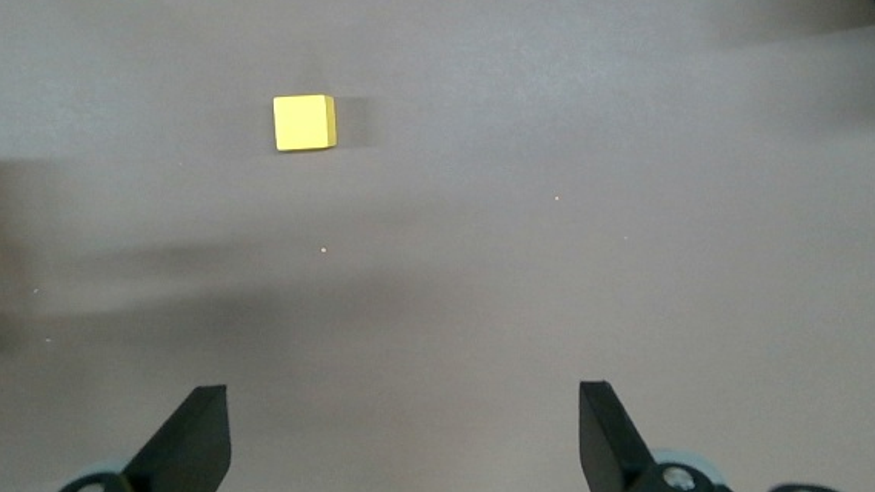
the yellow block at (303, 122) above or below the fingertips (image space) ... above
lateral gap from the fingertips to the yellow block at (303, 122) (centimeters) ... 12 left
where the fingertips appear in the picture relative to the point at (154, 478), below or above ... above
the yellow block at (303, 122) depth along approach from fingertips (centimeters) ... 40
